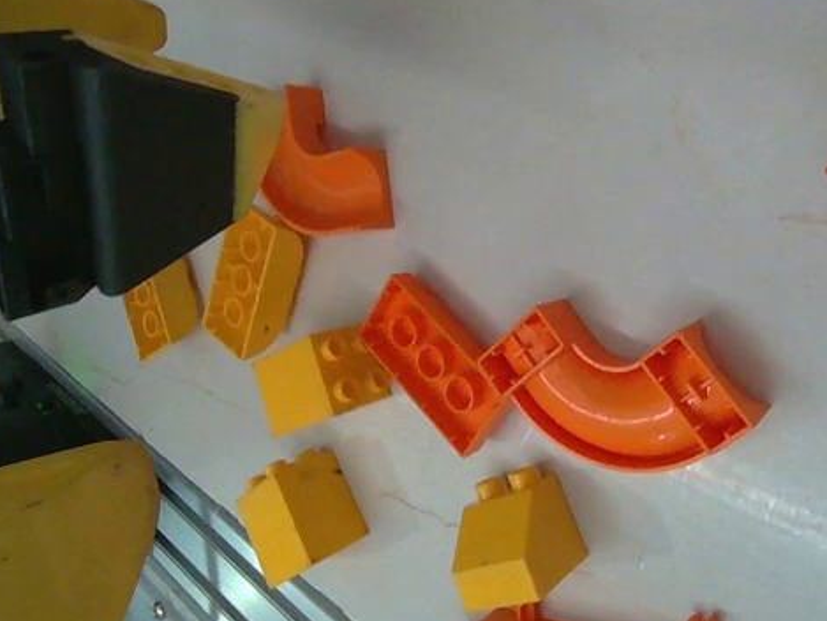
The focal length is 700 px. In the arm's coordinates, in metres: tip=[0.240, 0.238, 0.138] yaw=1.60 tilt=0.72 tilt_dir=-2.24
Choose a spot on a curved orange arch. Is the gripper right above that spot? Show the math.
Curved orange arch: at (658, 411)
Spot straight below the gripper: (743, 338)
Gap right in the image ≈ -0.021 m
Gap up in the image ≈ -0.021 m
Image right, in the arm's axes = (cos(yaw), sin(yaw)) = (cos(1.60), sin(1.60)) = (-0.029, 1.000)
Image up, in the arm's axes = (-sin(yaw), cos(yaw)) = (-1.000, -0.029)
Move = gap right × image right + gap up × image up = -0.021 × (-0.029, 1.000) + (-0.021) × (-1.000, -0.029) = (0.022, -0.020) m
New position = tip + move = (0.240, 0.238) + (0.022, -0.020) = (0.262, 0.218) m
Distance to move = √(0.022² + (-0.020)²) = 0.030 m
Lined up (within 0.02 m)? 0.030 ≥ 0.02, so no
